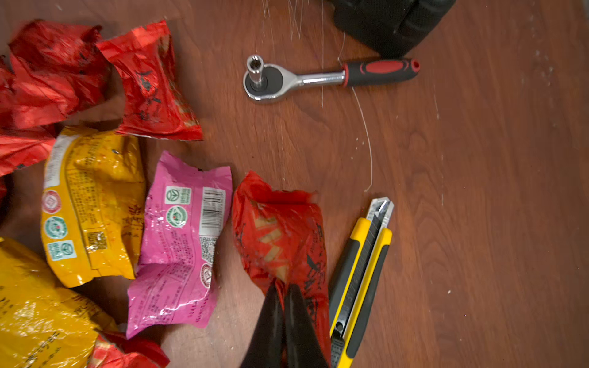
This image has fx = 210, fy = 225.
Input: I'd like to know the width of the white barcode label located at (213, 196). (Unit: mm) Just the number.
Output: 15
Input: From end to end, how long is the white barcode label located at (213, 196)? (Unit: mm) Just the number.
Output: 32
Input: how far the white barcode label located at (213, 196) from the ratchet wrench located at (268, 81)
(Unit: mm) Just the number.
Output: 94
